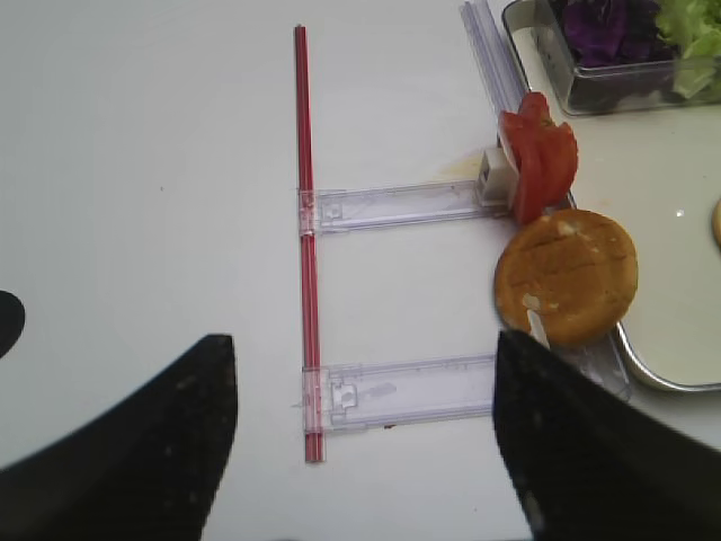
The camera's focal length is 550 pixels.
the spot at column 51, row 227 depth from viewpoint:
41.6cm.
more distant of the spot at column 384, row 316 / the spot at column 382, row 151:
The spot at column 382, row 151.
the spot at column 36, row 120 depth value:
48.1cm.
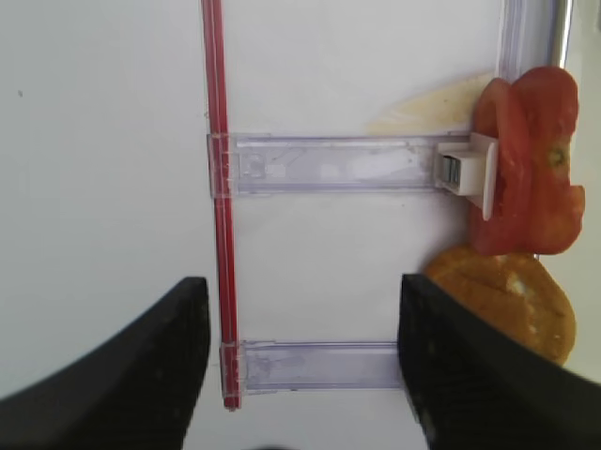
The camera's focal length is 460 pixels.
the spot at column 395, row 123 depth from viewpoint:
27.0cm.
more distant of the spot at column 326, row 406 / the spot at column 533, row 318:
The spot at column 326, row 406.
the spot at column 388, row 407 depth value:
32.2cm.
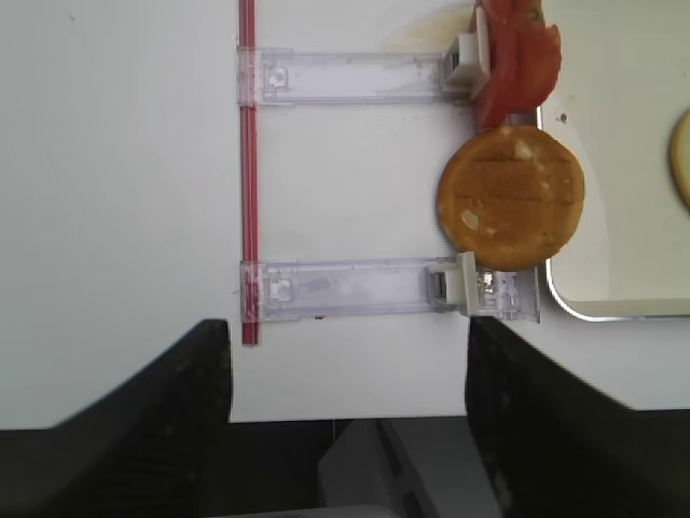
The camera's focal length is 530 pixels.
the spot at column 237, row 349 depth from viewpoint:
33.5cm.
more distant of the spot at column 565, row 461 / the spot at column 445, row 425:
The spot at column 445, row 425.
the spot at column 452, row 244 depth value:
34.6cm.
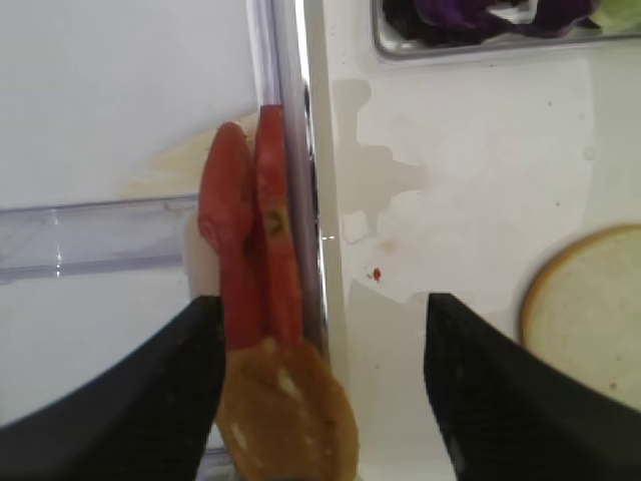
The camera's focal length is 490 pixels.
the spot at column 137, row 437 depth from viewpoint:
6.9cm.
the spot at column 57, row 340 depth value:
25.1cm.
